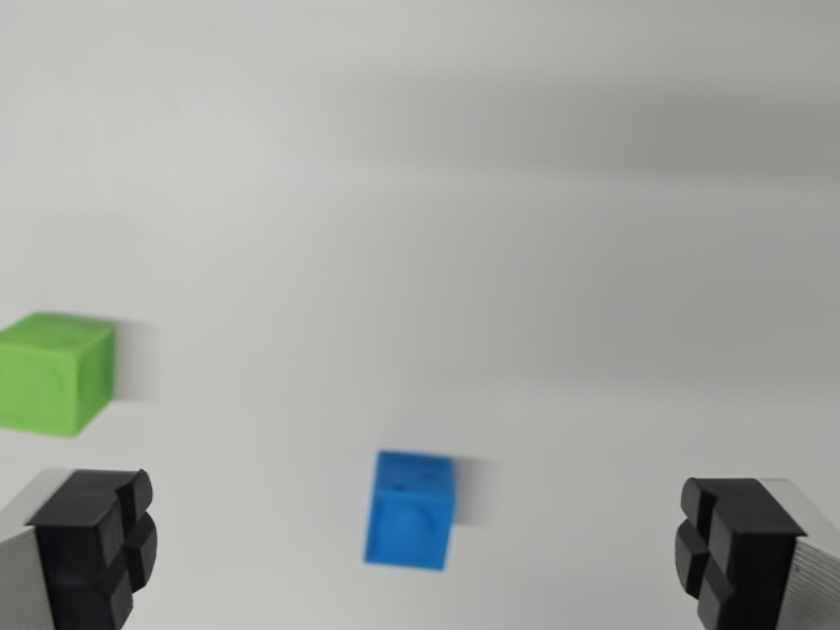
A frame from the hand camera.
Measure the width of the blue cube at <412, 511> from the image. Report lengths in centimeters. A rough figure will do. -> 5 cm
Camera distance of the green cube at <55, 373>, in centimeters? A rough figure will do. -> 39 cm
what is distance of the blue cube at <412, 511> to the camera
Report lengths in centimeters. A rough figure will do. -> 42 cm
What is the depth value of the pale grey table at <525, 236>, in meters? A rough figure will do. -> 0.43 m
